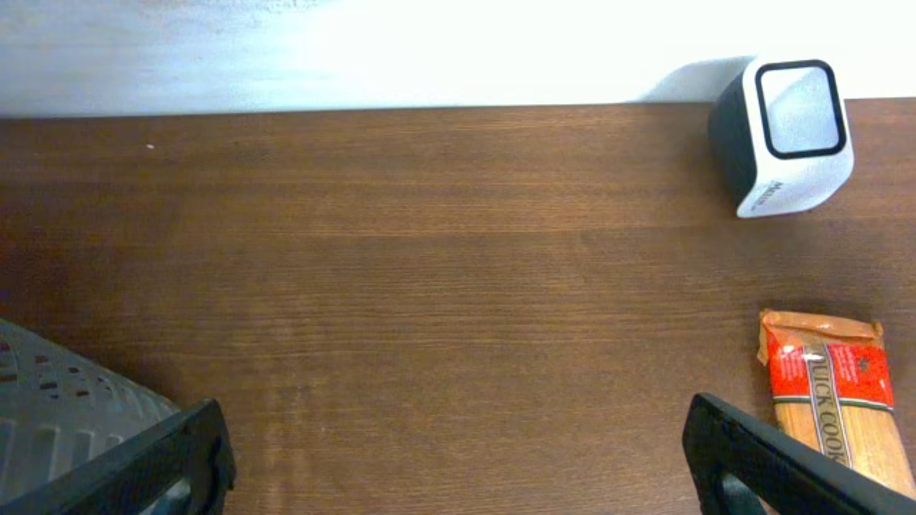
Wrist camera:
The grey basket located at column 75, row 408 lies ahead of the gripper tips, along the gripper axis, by 9.3 cm.
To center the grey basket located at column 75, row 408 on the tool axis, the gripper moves 18.2 cm to the left and 8.7 cm down.
